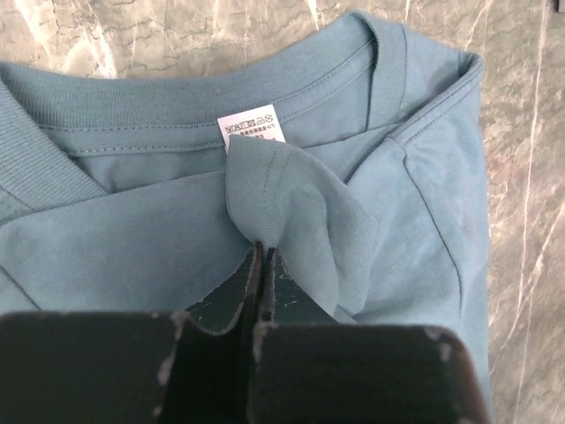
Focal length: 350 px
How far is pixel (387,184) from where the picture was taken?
Roughly 7.3 in from the viewpoint.
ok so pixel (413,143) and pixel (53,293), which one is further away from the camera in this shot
That would be pixel (413,143).
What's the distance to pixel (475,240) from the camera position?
I'd estimate 8.3 in.
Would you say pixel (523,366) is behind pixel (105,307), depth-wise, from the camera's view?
Yes
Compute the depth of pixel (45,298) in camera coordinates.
4.6 in from the camera.
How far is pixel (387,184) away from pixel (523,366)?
I'd say 9.9 in.
